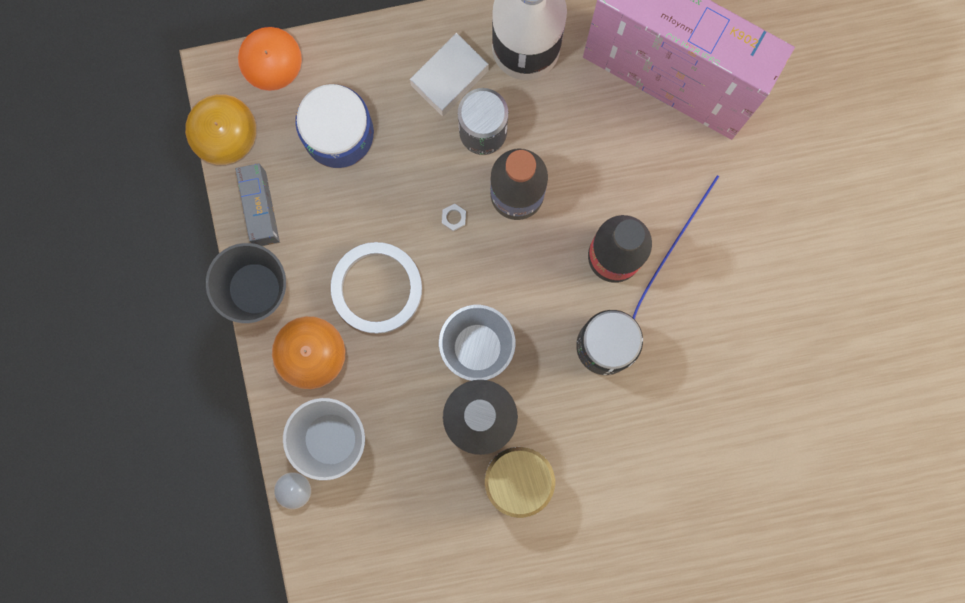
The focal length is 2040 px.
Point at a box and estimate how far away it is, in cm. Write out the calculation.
Position in the image: (449, 74)
Endpoints: (425, 99), (474, 50)
Size in pixels = sqrt((474 - 425)^2 + (99 - 50)^2) = 69 px
True size ≈ 7.6 cm
Depth = focal length * true size / size in pixels = 2040 * 7.6 / 69 = 224.7 cm
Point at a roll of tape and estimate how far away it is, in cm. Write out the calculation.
Position in the image: (360, 255)
Endpoints: (331, 288), (421, 288)
Size in pixels = 421 - 331 = 90 px
True size ≈ 9.9 cm
Depth = focal length * true size / size in pixels = 2040 * 9.9 / 90 = 224.4 cm
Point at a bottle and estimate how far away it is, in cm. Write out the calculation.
Position in the image: (480, 417)
Endpoints: (453, 443), (506, 390)
Size in pixels = sqrt((506 - 453)^2 + (443 - 390)^2) = 75 px
True size ≈ 7.4 cm
Depth = focal length * true size / size in pixels = 2040 * 7.4 / 75 = 201.3 cm
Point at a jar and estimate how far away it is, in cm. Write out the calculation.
Position in the image: (609, 342)
Endpoints: (585, 367), (633, 319)
Size in pixels = sqrt((633 - 585)^2 + (367 - 319)^2) = 68 px
True size ≈ 7.4 cm
Depth = focal length * true size / size in pixels = 2040 * 7.4 / 68 = 222.0 cm
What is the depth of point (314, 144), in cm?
216.2
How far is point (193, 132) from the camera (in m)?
2.207
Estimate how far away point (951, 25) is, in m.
2.276
